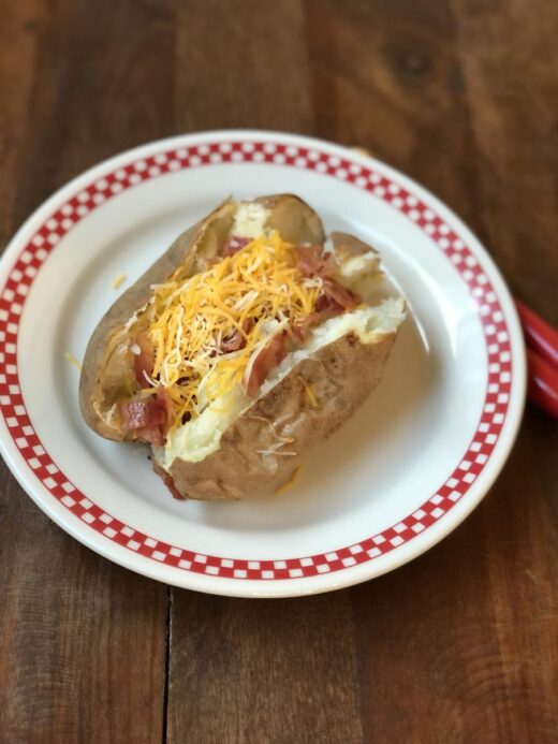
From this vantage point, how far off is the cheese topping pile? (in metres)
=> The camera is 0.524 meters from the cheese topping pile.
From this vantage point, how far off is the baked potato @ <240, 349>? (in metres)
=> The camera is 0.522 meters from the baked potato @ <240, 349>.
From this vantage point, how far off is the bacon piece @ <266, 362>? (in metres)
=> The camera is 0.520 meters from the bacon piece @ <266, 362>.
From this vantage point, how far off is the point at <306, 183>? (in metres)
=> The camera is 0.618 meters from the point at <306, 183>.
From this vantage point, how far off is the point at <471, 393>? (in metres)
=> The camera is 0.558 meters from the point at <471, 393>.
